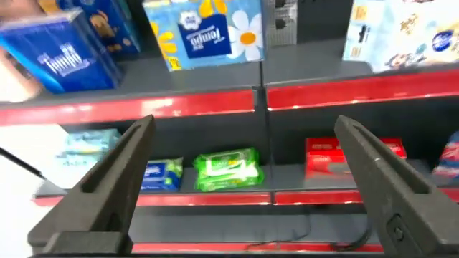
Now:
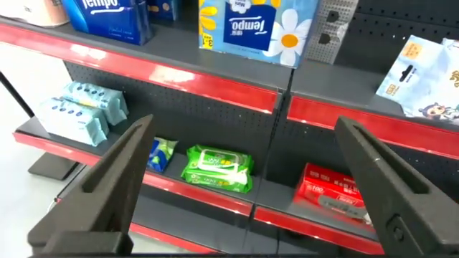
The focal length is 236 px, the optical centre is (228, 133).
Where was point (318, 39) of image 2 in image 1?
[274, 26]
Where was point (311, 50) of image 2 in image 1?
[272, 38]
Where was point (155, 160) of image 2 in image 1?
[169, 182]
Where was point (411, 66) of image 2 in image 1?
[364, 26]
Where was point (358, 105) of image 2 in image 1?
[329, 77]
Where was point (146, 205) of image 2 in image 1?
[175, 222]
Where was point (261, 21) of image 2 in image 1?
[216, 30]
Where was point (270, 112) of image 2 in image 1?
[253, 109]
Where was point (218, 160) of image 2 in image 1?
[225, 162]
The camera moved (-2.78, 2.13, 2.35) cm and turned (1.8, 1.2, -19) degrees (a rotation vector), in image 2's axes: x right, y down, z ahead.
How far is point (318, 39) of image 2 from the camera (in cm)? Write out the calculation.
In image 1: (274, 26)
Lens distortion: small
Corrected for the turn = (274, 26) rotated by (-1.8, -1.2, 19) degrees = (299, 55)
Shift in x = 299 - 318 = -19 px
Pixels from centre = 299 - 228 = 71 px
Depth = (focal length · move right - pixels from centre · move ahead) / shift = (236 · (-2.78) - 71 · 2.35) / (-19) = (-656.08 - 166.85) / (-19) = -822.93 / (-19) = 43.3 cm
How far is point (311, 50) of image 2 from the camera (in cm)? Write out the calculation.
In image 1: (272, 38)
Lens distortion: small
Corrected for the turn = (272, 38) rotated by (-1.8, -1.2, 19) degrees = (293, 65)
Shift in x = 293 - 311 = -18 px
Pixels from centre = 293 - 228 = 65 px
Depth = (focal length · move right - pixels from centre · move ahead) / shift = (236 · (-2.78) - 65 · 2.35) / (-18) = (-656.08 - 152.75) / (-18) = -808.83 / (-18) = 44.9 cm
